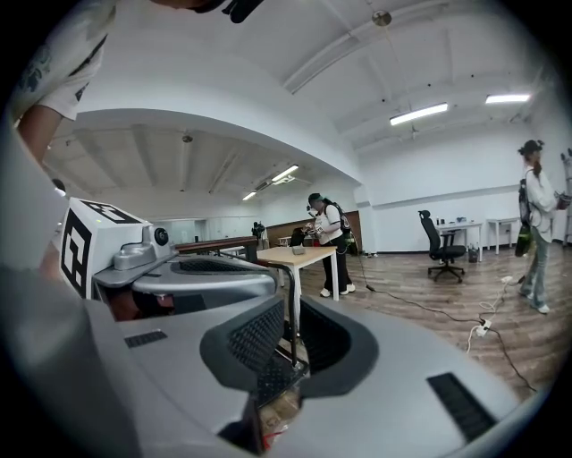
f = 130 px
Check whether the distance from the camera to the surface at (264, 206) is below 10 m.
Yes
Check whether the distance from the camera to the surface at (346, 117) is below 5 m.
Yes
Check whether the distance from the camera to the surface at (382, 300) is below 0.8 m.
No
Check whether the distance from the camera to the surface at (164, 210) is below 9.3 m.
Yes
